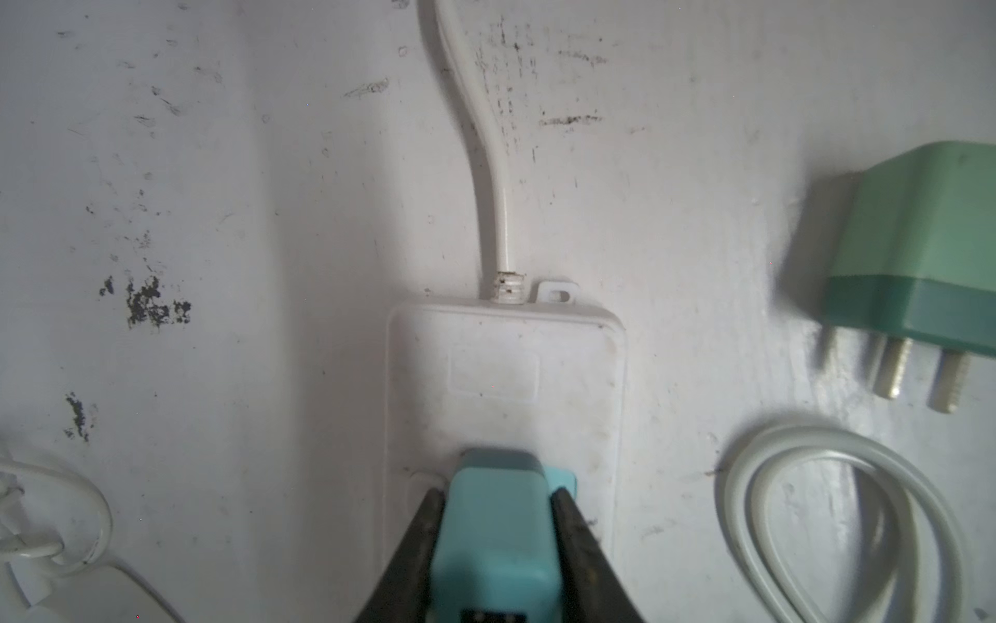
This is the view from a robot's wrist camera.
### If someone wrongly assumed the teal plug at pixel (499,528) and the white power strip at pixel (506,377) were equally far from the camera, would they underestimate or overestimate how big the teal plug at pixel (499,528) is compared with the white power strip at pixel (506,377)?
Overestimate.

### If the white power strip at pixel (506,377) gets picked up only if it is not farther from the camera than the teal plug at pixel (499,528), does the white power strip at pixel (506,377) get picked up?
No.

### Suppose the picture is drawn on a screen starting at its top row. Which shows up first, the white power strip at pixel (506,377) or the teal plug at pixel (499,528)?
The white power strip.

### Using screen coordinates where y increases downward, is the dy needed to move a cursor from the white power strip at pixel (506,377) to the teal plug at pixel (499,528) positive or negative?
Positive.

